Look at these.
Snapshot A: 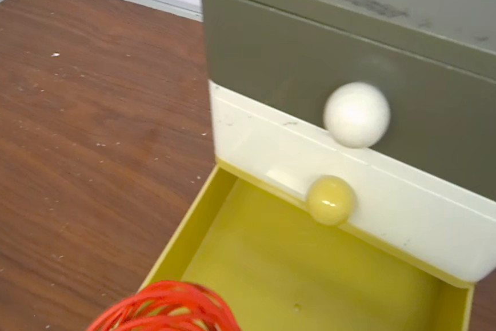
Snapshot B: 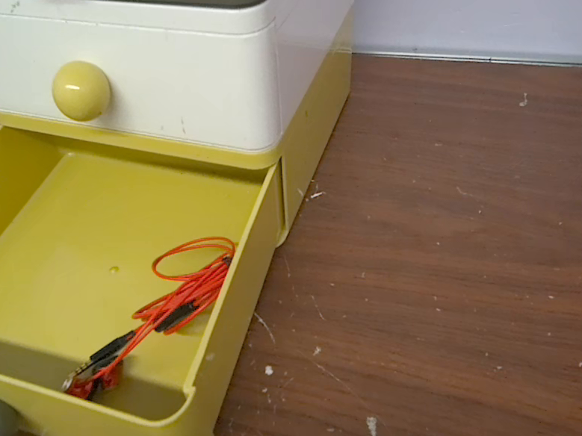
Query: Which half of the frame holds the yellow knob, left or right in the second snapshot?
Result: left
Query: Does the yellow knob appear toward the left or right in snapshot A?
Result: right
